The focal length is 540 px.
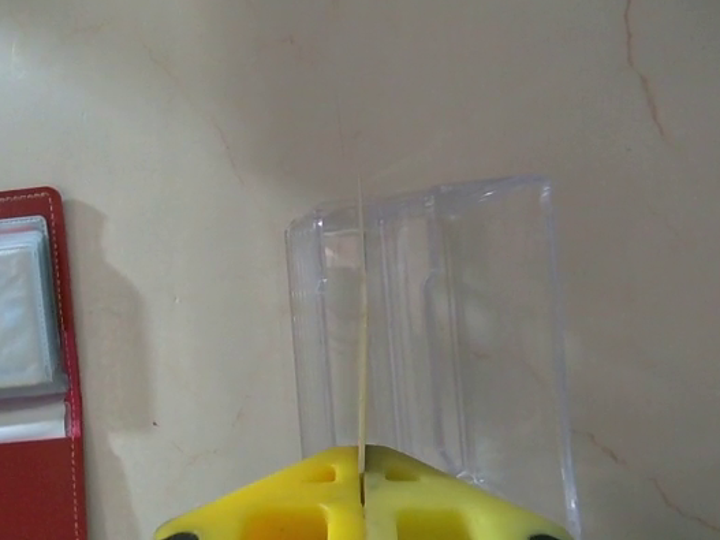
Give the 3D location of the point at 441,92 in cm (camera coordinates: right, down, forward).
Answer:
(3.2, -6.9, 21.0)

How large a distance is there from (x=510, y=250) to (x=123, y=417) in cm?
16.6

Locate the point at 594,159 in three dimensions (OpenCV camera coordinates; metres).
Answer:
(0.090, -0.042, 0.205)

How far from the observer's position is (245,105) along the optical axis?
0.702 ft

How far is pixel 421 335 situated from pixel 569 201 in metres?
0.076

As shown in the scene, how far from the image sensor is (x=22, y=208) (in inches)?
8.38

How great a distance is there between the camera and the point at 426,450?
0.210 m

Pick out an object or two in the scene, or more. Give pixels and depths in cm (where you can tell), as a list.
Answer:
- clear plastic tray (467, 324)
- thin credit card (364, 324): 21.0 cm

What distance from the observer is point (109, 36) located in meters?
0.218

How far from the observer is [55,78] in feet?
0.718

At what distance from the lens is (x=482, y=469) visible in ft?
0.684

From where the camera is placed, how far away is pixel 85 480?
212 mm

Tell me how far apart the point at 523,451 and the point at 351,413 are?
0.068 m

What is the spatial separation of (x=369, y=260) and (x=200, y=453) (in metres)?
0.102

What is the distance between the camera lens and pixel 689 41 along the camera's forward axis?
205mm
